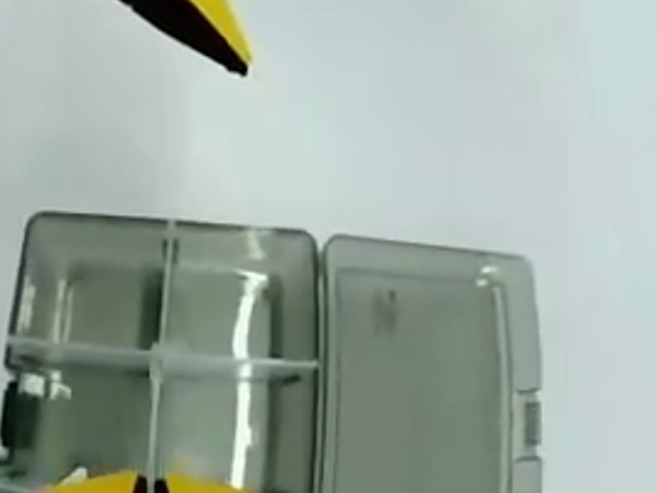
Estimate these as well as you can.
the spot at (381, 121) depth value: 301 millimetres.
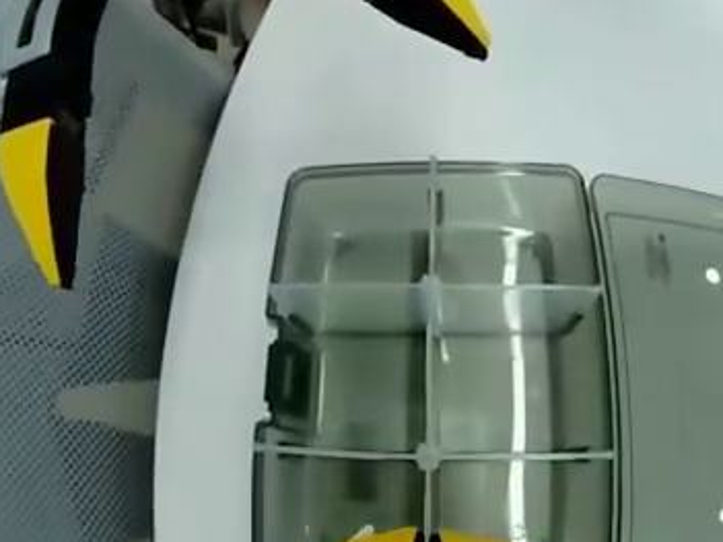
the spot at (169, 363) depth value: 204 millimetres.
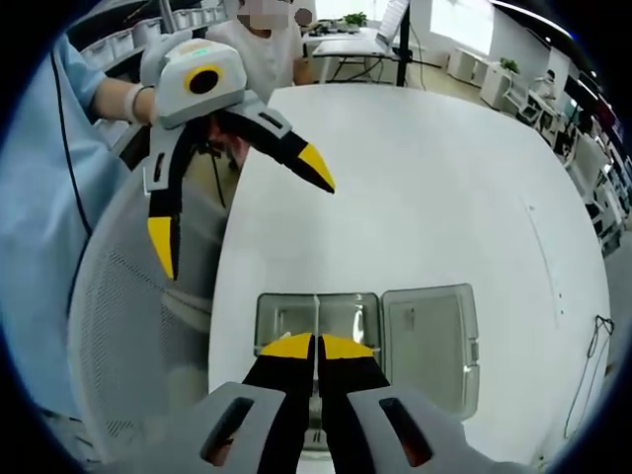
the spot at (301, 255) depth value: 263 millimetres.
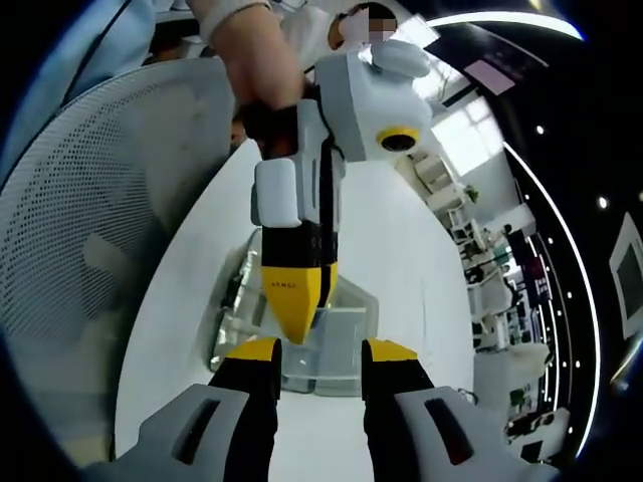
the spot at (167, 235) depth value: 220 millimetres.
